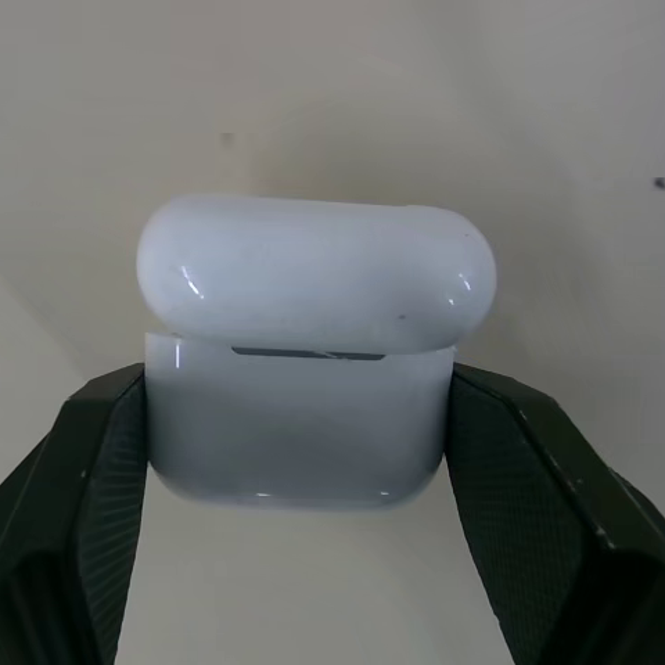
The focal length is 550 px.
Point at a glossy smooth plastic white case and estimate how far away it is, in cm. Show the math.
Location: (315, 366)
Endpoints: (144, 345), (453, 363)
Span in the image = sqrt((453 - 144)^2 + (363 - 345)^2) = 310 px
Real span: about 4.9 cm
Depth = focal length * real span / span in the image = 550 * 4.9 / 310 = 8.7 cm
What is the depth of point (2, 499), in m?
0.07
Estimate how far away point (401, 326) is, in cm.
7.6
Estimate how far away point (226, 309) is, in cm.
7.6
